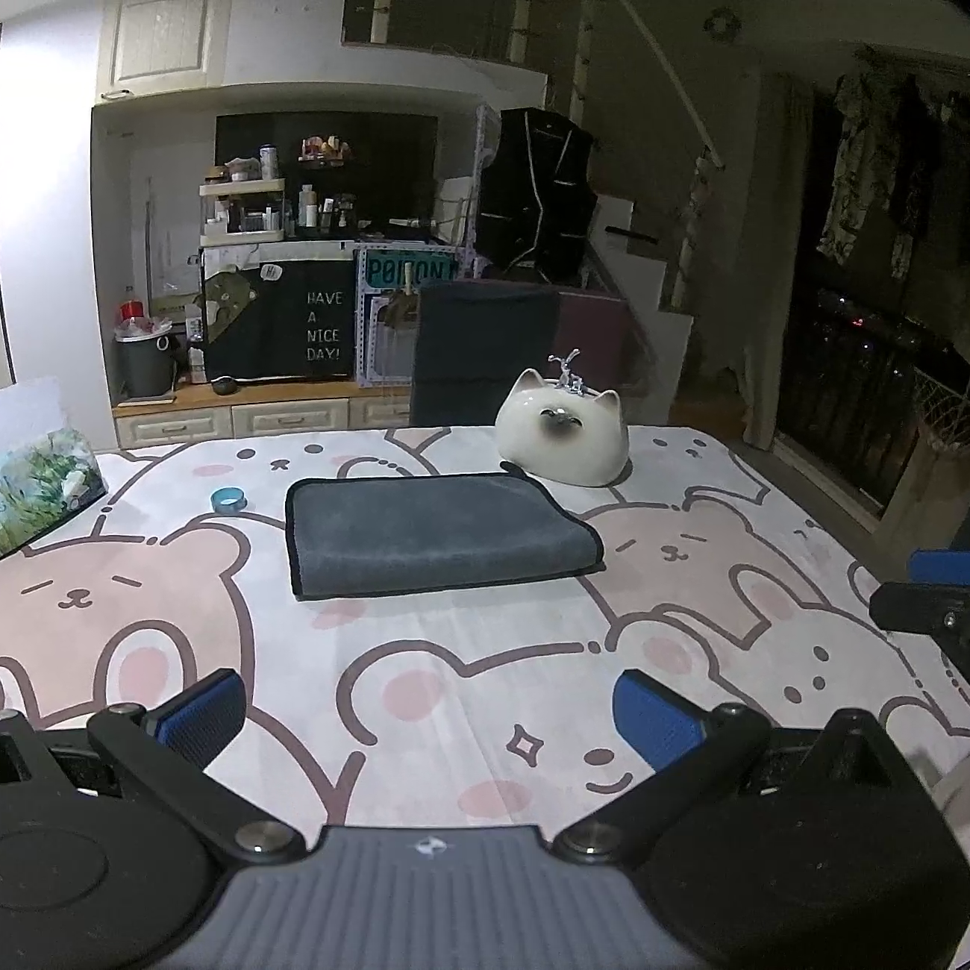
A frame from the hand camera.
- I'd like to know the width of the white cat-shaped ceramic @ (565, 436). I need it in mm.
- Roughly 115mm.
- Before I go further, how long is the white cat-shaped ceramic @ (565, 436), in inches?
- Roughly 7in.
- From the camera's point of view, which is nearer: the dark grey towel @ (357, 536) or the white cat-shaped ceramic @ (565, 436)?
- The dark grey towel.
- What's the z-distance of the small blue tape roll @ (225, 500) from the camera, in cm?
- Roughly 59cm.
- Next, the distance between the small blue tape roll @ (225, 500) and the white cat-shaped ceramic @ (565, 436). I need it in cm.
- Roughly 40cm.
